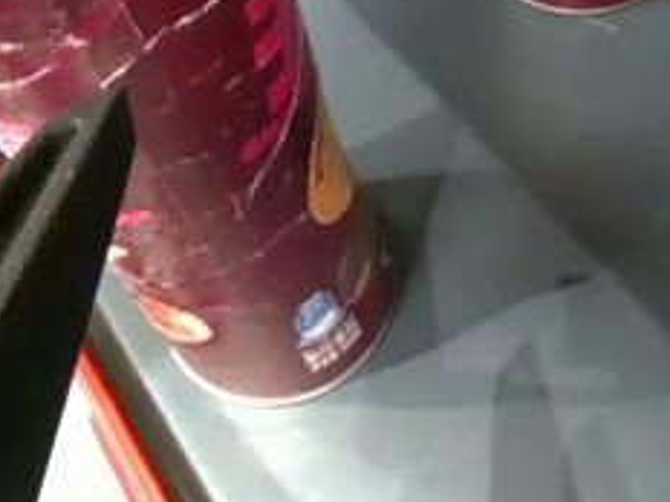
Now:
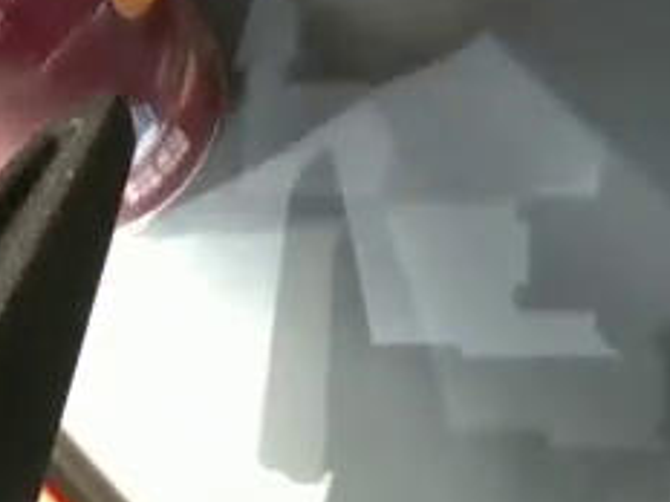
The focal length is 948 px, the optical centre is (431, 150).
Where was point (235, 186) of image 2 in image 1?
[393, 371]
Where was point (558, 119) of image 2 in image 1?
[662, 343]
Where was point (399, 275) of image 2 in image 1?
[516, 458]
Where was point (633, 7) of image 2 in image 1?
out of view
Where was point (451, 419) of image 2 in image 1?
out of view
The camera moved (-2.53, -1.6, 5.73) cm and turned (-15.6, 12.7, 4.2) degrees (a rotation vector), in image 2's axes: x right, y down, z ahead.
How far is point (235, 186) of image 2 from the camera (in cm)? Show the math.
Same point in image 1: (393, 371)
Lens distortion: small
With the camera's turn undone = (393, 371) rotated by (15.6, -12.7, -4.2) degrees = (187, 121)
Shift in y = 121 − 186 = -65 px
Pixels from centre = 121 − 150 = -29 px
Depth = (focal length × move down − pixels from centre × move ahead) / shift = (948 × (-1.6) − (-29) × 5.73) / (-65) = (-1516.8 − (-166.17)) / (-65) = -1350.63 / (-65) = 20.8 cm
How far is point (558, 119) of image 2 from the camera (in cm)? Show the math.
Same point in image 1: (662, 343)
Lens distortion: small
With the camera's turn undone = (662, 343) rotated by (15.6, -12.7, -4.2) degrees = (448, 71)
Shift in x = 448 − 558 = -110 px
Pixels from centre = 448 − 431 = 17 px
Depth = (focal length × move right − pixels from centre × move ahead) / shift = (948 × (-2.53) − 17 × 5.73) / (-110) = (-2398.44 − 97.41) / (-110) = -2495.85 / (-110) = 22.7 cm
